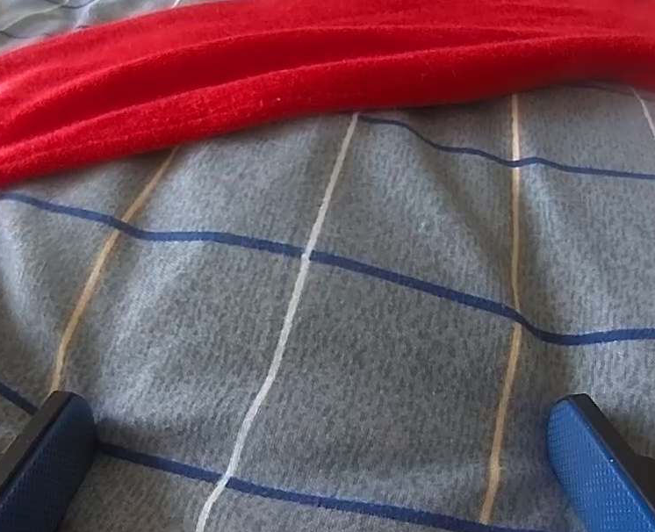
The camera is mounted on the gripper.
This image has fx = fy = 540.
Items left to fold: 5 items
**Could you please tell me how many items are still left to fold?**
There are 5 items left to fold.

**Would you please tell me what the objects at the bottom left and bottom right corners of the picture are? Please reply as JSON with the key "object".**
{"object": "gripper fingers"}

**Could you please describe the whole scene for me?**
The view looks over a patterned cloth with crossing lines, which has gentle folds and fills most of the picture. Another piece of soft, plain fabric lies bunched across the far side. The two tips of a gripper reach in from the lower corners, with nothing held between them.

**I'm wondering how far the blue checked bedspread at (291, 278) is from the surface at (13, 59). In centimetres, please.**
14.6 cm.

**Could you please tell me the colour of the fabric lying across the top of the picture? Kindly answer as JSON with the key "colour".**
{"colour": "red"}

